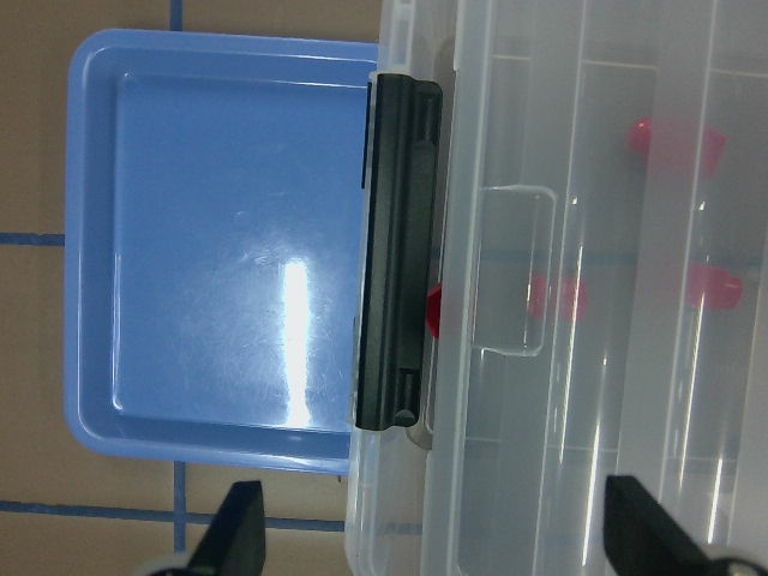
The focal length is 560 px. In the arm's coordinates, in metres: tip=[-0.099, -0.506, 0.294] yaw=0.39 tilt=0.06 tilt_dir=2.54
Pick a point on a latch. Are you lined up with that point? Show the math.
Latch: pixel (394, 252)
Spot straight below the gripper: (421, 385)
Offset right in the image ≈ -0.013 m
Offset up in the image ≈ 0.069 m
Image right, in the arm's axes = (cos(yaw), sin(yaw)) = (cos(0.39), sin(0.39)) = (0.925, 0.380)
Image up, in the arm's axes = (-sin(yaw), cos(yaw)) = (-0.380, 0.925)
Move = offset right × image right + offset up × image up = -0.013 × (0.925, 0.380) + 0.069 × (-0.380, 0.925) = (-0.038, 0.059) m
Target = tip + move = (-0.099, -0.506) + (-0.038, 0.059) = (-0.137, -0.447) m
Distance to move = √((-0.038)² + 0.059²) = 0.070 m
Lined up (within 0.02 m)? 0.070 ≥ 0.02, so no
